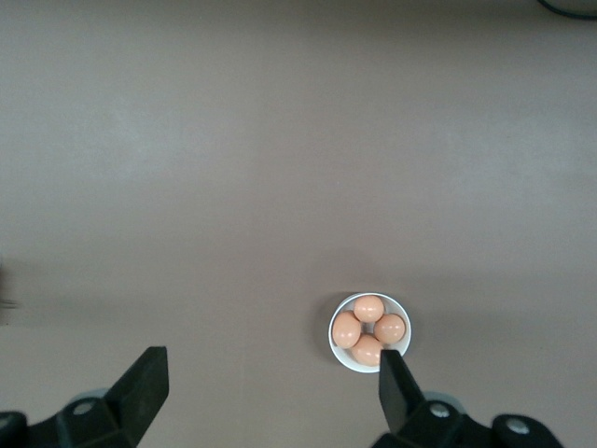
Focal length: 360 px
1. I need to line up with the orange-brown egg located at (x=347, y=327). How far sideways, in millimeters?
right: 80
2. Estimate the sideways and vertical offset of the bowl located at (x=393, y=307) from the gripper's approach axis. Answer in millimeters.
right: 150, down: 103
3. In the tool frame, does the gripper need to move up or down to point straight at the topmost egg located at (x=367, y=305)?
down
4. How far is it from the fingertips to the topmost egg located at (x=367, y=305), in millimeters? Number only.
367
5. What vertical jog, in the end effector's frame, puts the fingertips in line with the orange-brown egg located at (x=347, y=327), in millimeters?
down: 125
